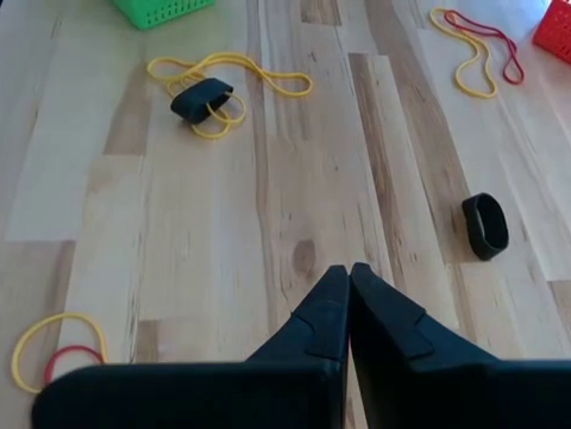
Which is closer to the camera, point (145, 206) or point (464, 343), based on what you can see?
point (464, 343)

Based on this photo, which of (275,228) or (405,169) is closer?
(275,228)

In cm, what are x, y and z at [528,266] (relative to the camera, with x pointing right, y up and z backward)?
(19.9, -4.2, -30.0)

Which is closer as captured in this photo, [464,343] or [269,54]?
[464,343]

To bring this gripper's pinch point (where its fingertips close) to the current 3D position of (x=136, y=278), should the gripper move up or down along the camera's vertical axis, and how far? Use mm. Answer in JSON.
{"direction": "down", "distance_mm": 23}

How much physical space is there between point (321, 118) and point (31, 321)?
0.26 m

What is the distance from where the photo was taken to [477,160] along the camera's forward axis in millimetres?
344

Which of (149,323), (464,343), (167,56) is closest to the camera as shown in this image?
(464,343)

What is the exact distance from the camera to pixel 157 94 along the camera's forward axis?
0.33 m

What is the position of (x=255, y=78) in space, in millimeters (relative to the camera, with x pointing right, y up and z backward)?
(-27, 125, -356)

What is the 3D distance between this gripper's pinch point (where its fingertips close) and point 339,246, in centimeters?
18.3

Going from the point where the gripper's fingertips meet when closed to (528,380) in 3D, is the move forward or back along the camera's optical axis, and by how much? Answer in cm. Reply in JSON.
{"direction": "back", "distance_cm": 7.6}

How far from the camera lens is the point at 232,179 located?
304 millimetres

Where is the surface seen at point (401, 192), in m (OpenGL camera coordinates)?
(0.098, 0.019, -0.318)

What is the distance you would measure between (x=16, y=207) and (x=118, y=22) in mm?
199

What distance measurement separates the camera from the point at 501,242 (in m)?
0.29

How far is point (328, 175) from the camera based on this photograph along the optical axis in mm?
317

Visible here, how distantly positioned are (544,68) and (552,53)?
0.03 m

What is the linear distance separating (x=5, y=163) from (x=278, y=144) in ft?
0.65

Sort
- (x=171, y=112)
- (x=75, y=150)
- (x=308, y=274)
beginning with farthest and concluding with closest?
(x=171, y=112) > (x=75, y=150) > (x=308, y=274)

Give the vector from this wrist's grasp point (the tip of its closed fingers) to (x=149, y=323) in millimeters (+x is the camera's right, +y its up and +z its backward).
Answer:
(-104, -50, -141)

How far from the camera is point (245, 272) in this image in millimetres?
272

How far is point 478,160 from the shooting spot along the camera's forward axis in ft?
1.13

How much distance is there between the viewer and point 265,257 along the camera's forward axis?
0.912 ft

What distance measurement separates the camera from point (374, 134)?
34.3 cm

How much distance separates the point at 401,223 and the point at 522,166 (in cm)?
14.9

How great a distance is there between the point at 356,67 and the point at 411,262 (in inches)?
8.14
